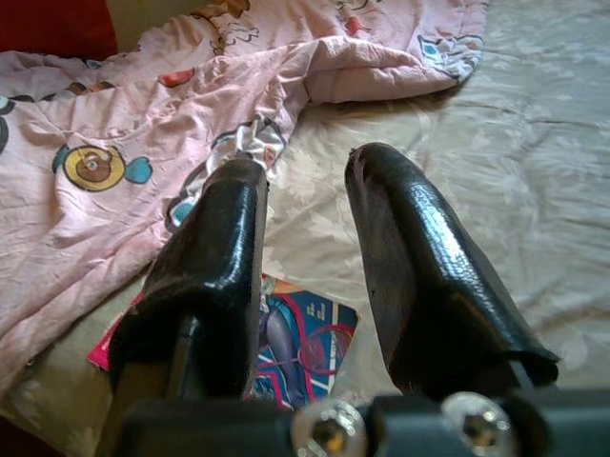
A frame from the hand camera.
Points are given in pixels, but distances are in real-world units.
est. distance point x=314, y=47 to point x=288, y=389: 18 inches.
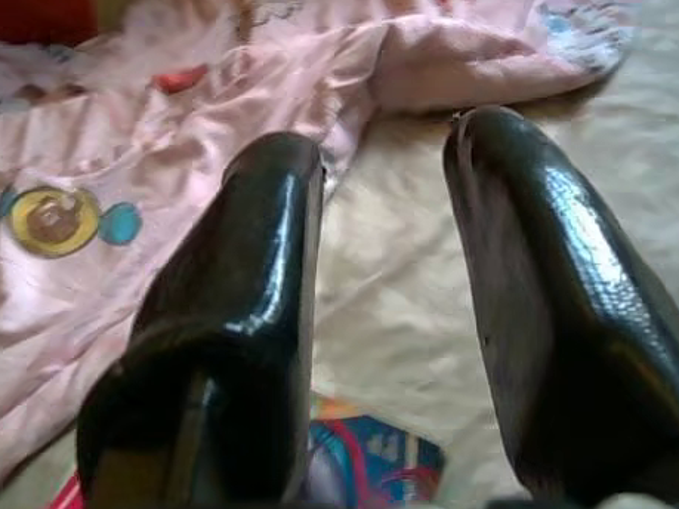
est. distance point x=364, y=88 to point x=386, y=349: 11 inches.
